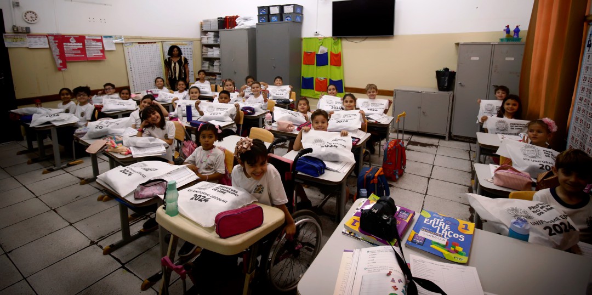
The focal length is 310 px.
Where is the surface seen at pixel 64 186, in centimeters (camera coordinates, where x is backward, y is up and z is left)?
(-353, -44, 261)

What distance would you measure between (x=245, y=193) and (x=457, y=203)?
2.48 metres

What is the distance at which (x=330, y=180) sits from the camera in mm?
2170

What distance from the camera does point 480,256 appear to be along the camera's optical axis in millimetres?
1241

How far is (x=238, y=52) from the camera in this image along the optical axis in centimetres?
769

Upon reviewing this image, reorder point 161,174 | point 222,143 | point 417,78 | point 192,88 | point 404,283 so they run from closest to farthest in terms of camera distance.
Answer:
point 404,283
point 161,174
point 222,143
point 192,88
point 417,78

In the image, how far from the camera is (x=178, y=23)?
7.55 m

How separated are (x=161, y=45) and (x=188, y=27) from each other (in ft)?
3.34

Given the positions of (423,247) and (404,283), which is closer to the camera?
(404,283)

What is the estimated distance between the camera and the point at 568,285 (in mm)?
1103

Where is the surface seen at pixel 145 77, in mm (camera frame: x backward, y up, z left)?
(-6910, 1543, 3322)

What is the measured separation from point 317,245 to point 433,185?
6.85 feet

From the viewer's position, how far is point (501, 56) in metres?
4.88

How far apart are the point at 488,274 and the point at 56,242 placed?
2989mm

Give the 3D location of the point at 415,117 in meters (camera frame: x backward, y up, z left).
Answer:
(-5.66, 0.54, -2.16)

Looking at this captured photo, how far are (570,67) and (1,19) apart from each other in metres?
7.30

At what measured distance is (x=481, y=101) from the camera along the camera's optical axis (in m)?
4.35

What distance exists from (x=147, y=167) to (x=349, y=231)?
1.48 m

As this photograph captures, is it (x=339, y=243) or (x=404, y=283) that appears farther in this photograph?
(x=339, y=243)

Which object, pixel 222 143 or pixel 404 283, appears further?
pixel 222 143

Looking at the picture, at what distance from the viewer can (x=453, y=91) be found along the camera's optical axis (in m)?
5.48

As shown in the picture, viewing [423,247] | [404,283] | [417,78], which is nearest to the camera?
[404,283]

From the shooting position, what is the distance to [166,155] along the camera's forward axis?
2.94 m
